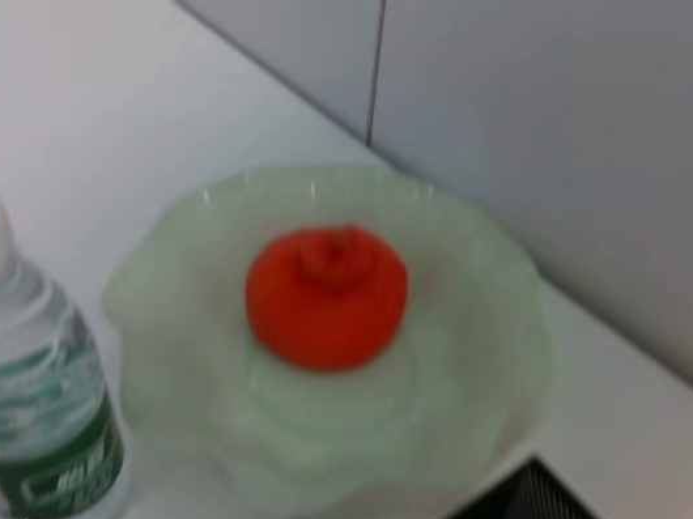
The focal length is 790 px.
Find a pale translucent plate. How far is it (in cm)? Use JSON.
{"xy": [298, 437], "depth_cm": 40.2}
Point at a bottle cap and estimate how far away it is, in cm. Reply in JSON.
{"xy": [0, 234], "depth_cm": 23.9}
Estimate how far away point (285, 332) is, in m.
0.408
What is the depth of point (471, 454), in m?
0.359
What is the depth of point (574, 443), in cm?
42.3
